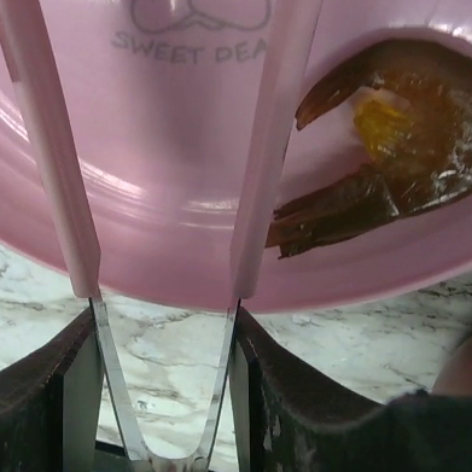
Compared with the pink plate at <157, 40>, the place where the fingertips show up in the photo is lower.
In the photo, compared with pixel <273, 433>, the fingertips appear higher.
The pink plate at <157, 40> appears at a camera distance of 4.8 inches.
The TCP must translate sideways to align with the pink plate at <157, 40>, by 0.1 inches left.
